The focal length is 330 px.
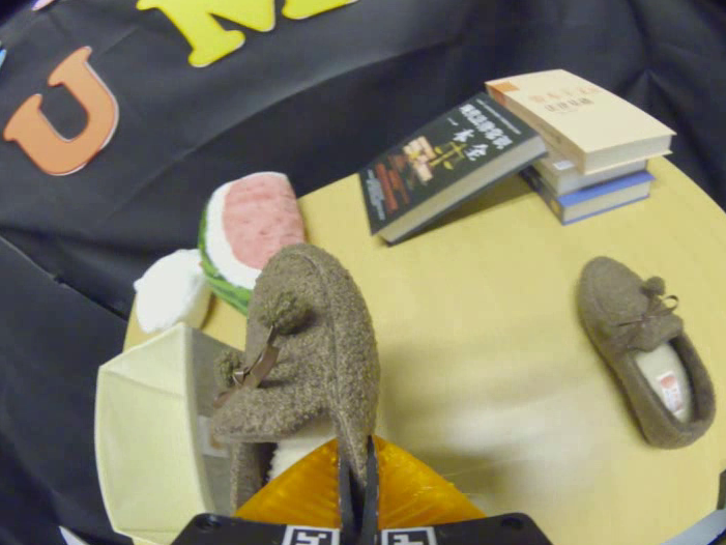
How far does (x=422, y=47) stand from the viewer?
0.508 metres

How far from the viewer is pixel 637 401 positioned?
0.199 m

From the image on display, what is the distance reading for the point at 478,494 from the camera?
0.235m

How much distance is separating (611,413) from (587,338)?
98 millimetres

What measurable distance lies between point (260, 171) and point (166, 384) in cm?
53.1

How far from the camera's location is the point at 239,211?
0.450 m

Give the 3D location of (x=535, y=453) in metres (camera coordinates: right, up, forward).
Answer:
(0.164, -0.194, 0.239)

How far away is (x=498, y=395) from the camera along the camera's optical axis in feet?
0.963

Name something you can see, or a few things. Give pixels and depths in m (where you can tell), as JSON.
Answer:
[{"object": "brown fuzzy shoe", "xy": [306, 348]}, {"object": "table", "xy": [507, 369], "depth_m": 0.306}, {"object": "cream storage box", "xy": [145, 431], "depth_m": 0.314}]

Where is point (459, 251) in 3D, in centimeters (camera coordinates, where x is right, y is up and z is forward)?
(12.5, 3.3, 42.4)

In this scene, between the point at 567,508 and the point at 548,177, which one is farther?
the point at 548,177

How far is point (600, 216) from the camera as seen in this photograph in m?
0.364

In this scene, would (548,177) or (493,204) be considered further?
(493,204)

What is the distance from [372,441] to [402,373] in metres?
0.244

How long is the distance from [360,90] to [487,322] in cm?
55.7

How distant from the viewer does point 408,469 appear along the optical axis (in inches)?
3.94

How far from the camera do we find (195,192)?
68.7 cm

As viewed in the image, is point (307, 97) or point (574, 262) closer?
point (574, 262)
